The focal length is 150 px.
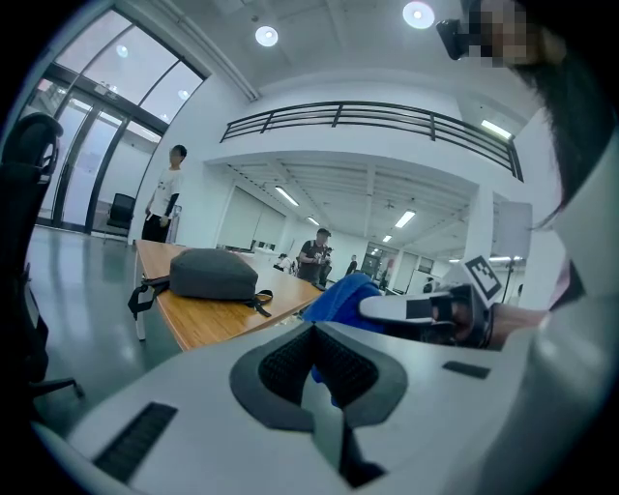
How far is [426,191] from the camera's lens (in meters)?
2.207

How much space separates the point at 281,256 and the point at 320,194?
8.137 ft

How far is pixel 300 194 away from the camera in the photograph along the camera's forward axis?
4126 millimetres

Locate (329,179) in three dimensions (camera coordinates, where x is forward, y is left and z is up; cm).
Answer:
(306.0, -38.3, 154.4)

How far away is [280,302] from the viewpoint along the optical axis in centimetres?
64.2

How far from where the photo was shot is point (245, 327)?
1.223 feet

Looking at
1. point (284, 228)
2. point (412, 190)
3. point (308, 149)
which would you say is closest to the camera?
point (308, 149)

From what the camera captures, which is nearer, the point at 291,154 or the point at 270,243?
the point at 291,154

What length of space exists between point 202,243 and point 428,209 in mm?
5846

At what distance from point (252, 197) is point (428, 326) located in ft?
18.904

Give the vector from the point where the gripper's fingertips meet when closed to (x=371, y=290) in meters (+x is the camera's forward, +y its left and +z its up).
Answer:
(0.054, -0.063, 0.003)

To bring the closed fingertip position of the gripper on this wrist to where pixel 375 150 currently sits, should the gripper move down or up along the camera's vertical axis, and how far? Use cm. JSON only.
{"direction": "up", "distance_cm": 134.2}

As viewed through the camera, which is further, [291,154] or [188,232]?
[188,232]

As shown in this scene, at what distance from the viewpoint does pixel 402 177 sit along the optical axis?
7.003ft

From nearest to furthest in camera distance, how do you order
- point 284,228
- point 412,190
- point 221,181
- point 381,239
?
point 412,190 < point 221,181 < point 381,239 < point 284,228

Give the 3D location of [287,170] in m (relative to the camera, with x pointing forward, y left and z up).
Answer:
(3.157, 0.572, 1.828)

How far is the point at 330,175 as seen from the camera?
2.877 meters

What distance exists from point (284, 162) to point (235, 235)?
3178 mm

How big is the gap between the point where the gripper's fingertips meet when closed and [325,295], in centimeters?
6.3

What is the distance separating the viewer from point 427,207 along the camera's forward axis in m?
2.677

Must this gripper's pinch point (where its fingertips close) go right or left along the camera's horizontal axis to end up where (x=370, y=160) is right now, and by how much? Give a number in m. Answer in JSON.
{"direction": "right", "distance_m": 0.779}

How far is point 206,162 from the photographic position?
301.8cm

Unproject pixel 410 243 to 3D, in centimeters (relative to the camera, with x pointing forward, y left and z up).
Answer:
(507.2, -384.3, 20.5)

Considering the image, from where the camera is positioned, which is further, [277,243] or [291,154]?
[277,243]

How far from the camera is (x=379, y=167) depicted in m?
2.137

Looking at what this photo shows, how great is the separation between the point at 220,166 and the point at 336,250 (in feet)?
16.866

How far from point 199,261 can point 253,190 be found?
17.189 feet
